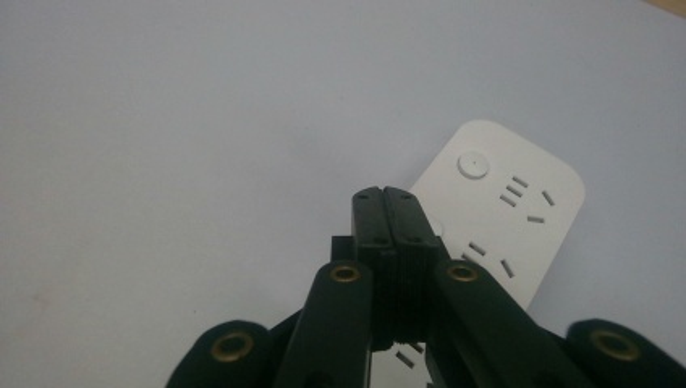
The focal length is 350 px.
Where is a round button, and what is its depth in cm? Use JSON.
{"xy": [473, 162], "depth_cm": 16.3}
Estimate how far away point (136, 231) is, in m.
0.179
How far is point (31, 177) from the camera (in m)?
0.191
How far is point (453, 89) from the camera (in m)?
0.225
